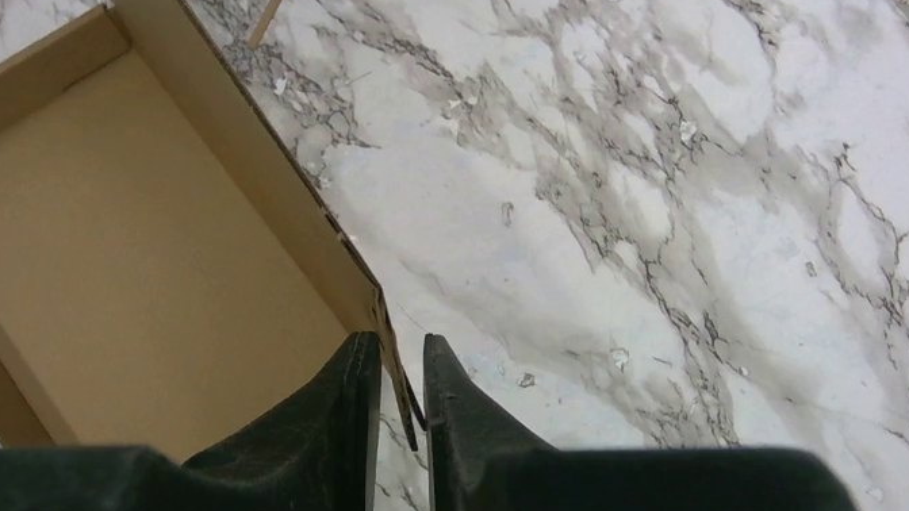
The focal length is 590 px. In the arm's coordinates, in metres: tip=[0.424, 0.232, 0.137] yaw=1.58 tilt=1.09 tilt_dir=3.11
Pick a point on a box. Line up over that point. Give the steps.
Box: at (137, 284)
Where the gripper would land: (394, 370)
Error right in the image ≈ -0.117 m
Error up in the image ≈ 0.039 m
Image right, in the arm's axes = (cos(yaw), sin(yaw)) = (cos(1.58), sin(1.58)) = (-0.009, 1.000)
Image up, in the arm's axes = (-sin(yaw), cos(yaw)) = (-1.000, -0.009)
Move = error right × image right + error up × image up = -0.117 × (-0.009, 1.000) + 0.039 × (-1.000, -0.009) = (-0.038, -0.117) m
Goal = tip + move = (0.424, 0.232) + (-0.038, -0.117) = (0.386, 0.115) m
Distance to move = √((-0.038)² + (-0.117)²) = 0.123 m
Lined up already (within 0.02 m)? 0.123 ≥ 0.02, so no
